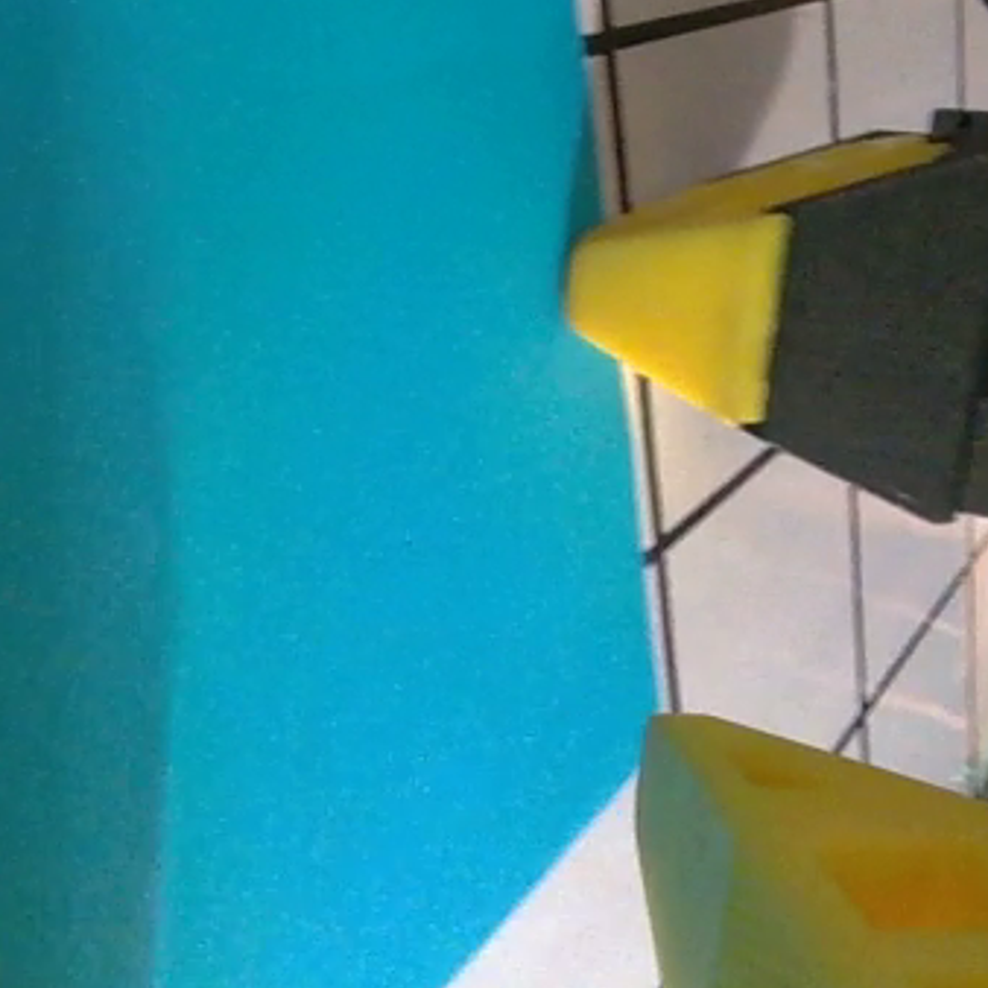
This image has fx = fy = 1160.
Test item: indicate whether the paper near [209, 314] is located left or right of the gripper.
Left, as far as I can tell.
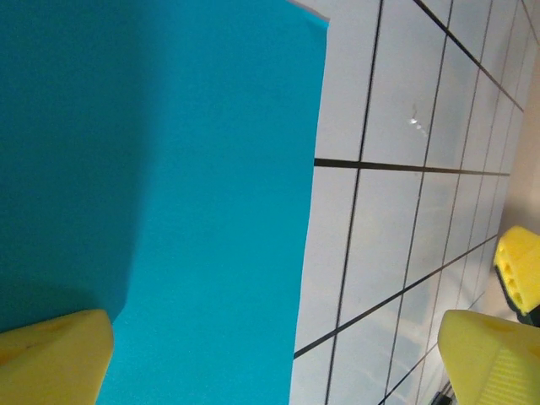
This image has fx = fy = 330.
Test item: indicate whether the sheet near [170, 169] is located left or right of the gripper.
Left, as far as I can tell.
